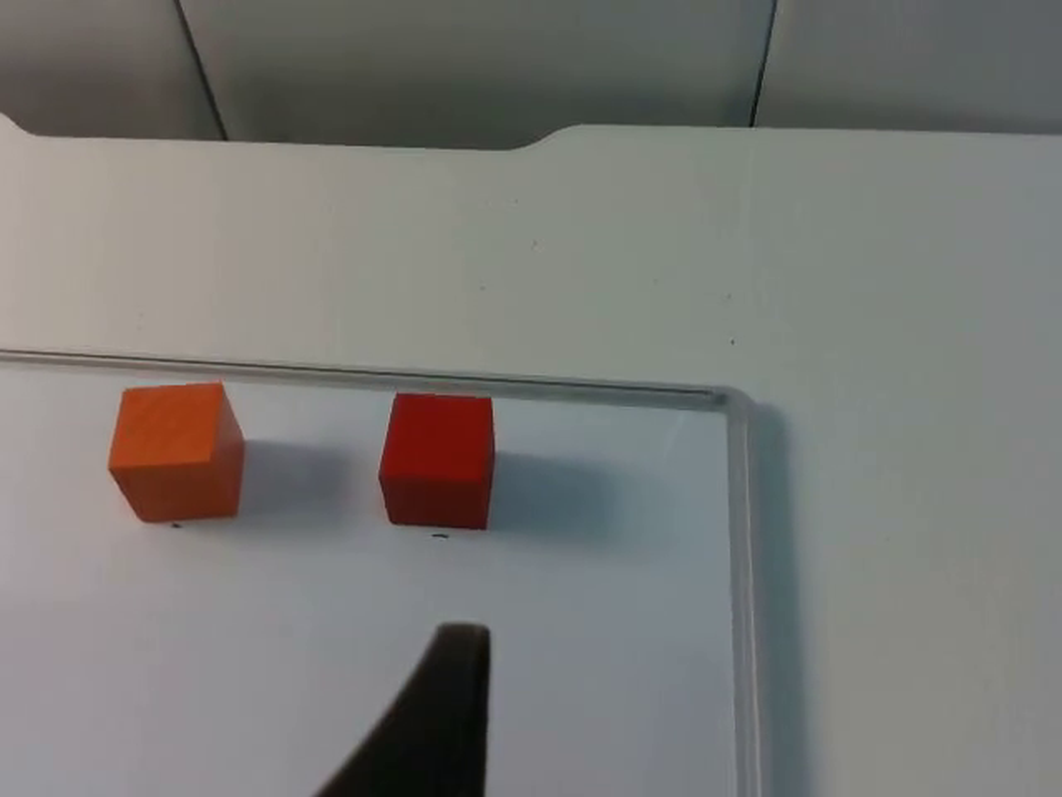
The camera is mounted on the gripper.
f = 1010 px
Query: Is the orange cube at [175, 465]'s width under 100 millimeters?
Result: Yes.
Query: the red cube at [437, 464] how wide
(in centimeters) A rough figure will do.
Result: Approx. 5 centimeters.
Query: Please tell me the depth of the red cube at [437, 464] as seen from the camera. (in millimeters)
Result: Approx. 477 millimeters.
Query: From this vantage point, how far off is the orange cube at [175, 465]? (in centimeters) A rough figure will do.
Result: Approx. 48 centimeters.
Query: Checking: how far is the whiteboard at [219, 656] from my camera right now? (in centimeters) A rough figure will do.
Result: Approx. 48 centimeters.
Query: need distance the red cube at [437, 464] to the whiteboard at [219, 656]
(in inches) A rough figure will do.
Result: Approx. 5 inches.
